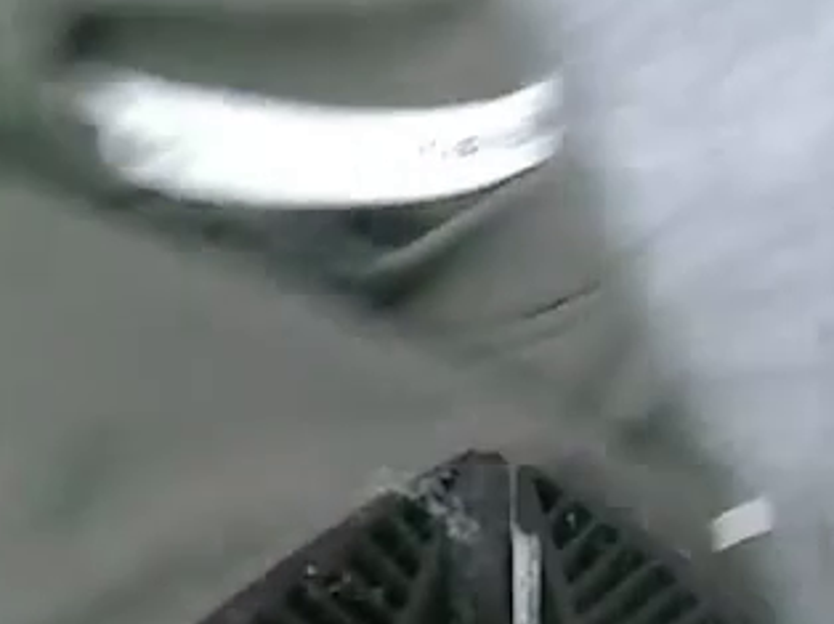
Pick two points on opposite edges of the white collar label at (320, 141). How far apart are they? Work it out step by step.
Physical size ≈ 5.7 cm
Opposite edges: (96, 139), (558, 145)
Size in the image = √((558 − 96)² + (145 − 139)²) = 462 px
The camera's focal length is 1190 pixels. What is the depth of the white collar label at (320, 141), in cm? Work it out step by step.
Distance = focal length × physical size / size in the image = 1190 × 5.7 / 462 = 14.7 cm
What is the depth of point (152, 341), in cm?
14.9
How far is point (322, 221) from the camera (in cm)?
15.1
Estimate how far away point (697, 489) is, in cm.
16.6
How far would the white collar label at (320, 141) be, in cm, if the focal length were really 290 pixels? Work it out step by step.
Distance = focal length × physical size / size in the image = 290 × 5.7 / 462 = 3.6 cm
